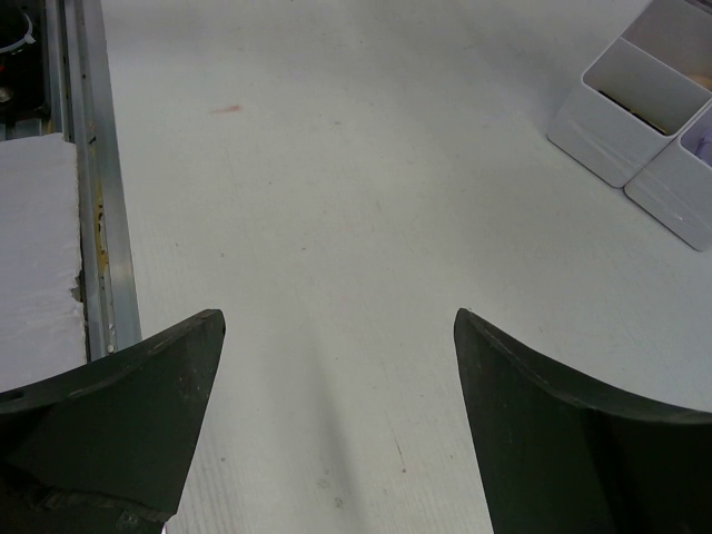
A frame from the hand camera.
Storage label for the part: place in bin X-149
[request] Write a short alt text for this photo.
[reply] Gripper over a mostly bare pale tabletop
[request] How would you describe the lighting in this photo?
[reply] Dim and uneven, with soft shadows
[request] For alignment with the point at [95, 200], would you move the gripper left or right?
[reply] left
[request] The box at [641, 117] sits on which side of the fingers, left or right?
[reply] right
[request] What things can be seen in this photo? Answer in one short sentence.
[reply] Two dark gripper fingers, a pale worn surface, light grey open containers, a metal strip along the left and a white sheet-like piece beside it.
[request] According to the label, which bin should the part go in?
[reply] Bin X-149
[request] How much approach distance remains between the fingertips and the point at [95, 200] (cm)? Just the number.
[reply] 20.1
